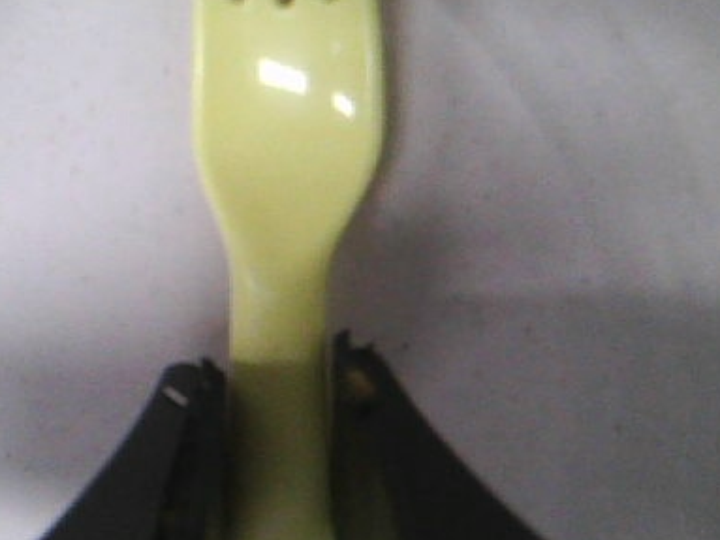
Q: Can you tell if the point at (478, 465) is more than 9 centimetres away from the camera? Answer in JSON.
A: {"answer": true}
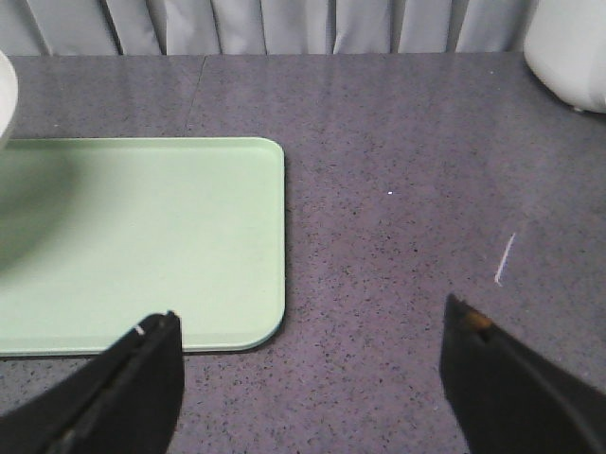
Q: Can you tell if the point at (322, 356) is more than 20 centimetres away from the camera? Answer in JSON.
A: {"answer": true}
